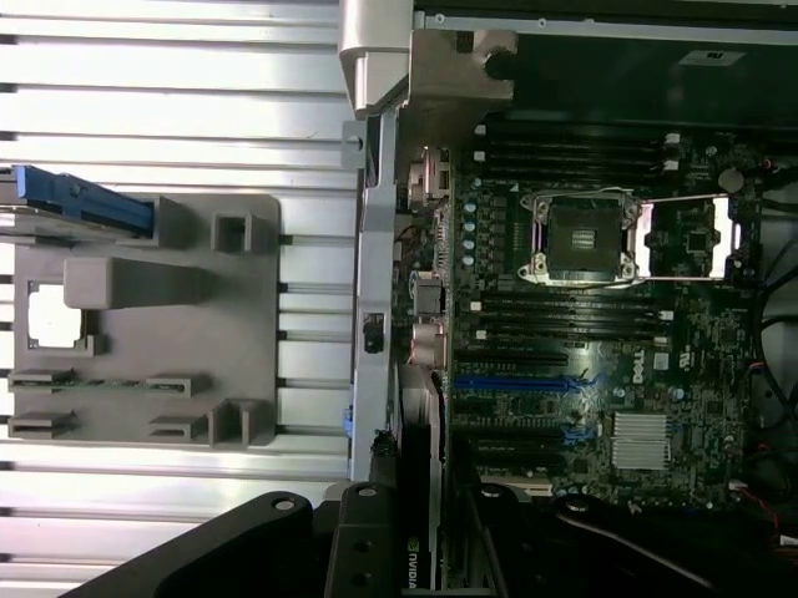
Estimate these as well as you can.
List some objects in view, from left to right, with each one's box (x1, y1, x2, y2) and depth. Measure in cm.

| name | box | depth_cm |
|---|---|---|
| green computer motherboard | [439, 121, 772, 508] | 38.6 |
| silver heatsink | [612, 412, 671, 470] | 38.5 |

